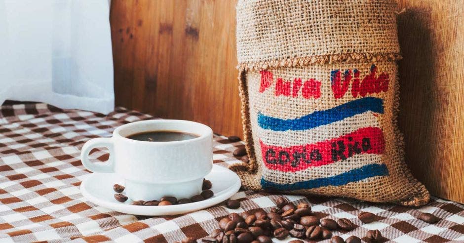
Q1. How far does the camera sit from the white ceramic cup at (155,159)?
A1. 62.4 centimetres.

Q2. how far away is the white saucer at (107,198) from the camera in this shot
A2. 65.2 centimetres.

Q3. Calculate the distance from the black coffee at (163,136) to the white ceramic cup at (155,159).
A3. 5.5 centimetres.

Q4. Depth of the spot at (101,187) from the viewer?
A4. 67.1 centimetres.

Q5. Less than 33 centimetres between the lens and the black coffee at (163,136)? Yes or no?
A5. No.

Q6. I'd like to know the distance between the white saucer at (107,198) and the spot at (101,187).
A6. 2.3 centimetres.

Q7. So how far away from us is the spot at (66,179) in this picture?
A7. 73.7 centimetres.

